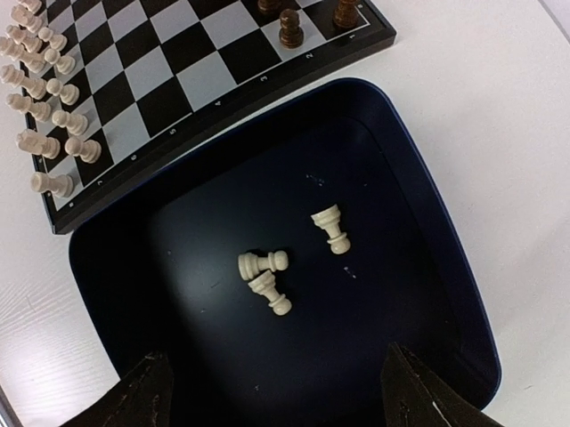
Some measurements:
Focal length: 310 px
the cream-white pawn @ (262, 285) from gripper fingertips (cm): 7.8
the dark blue tray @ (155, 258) left or right of hand: left
the white pawn @ (327, 220) L-R distance from jaws (cm; positive means right): 2.8
pre-approach end effector alignment for the board @ (169, 71) (cm; use signs: + is right and up): -7.0, 9.3
gripper advance needed to reach the white pawn @ (327, 220) (cm): 8.8
wrist image vertical delta from the tool axis to the white pawn @ (327, 220) (cm; count up as positive): 1.1
the board @ (169, 71) approach-axis distance ahead of gripper (cm): 14.5
